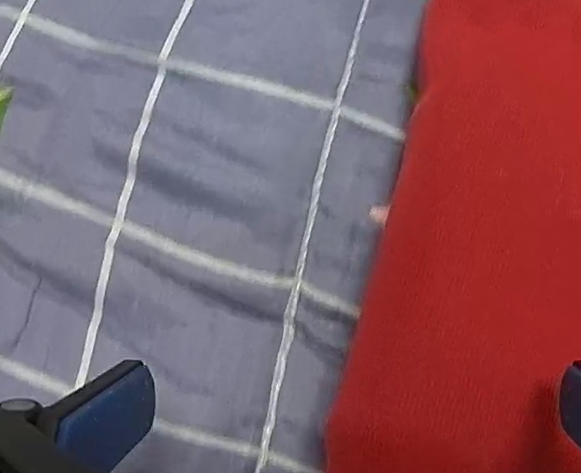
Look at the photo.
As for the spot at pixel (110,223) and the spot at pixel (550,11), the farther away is the spot at pixel (110,223).
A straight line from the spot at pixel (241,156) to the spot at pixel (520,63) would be 4.2 in long.
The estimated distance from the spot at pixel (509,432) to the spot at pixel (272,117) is 5.7 in.
